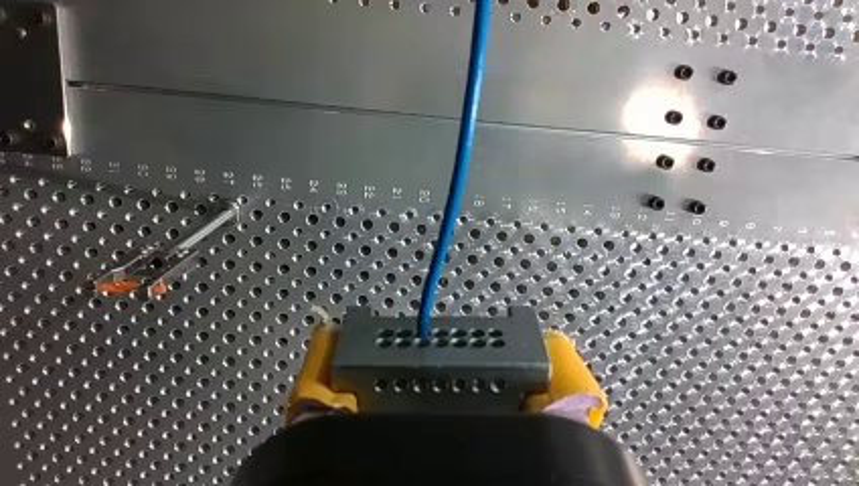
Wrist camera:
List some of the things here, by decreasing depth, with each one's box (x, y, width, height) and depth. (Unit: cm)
- dark metal plate: [0, 2, 69, 154], 40.9 cm
- metal tool with orange: [93, 202, 146, 96], 32.3 cm

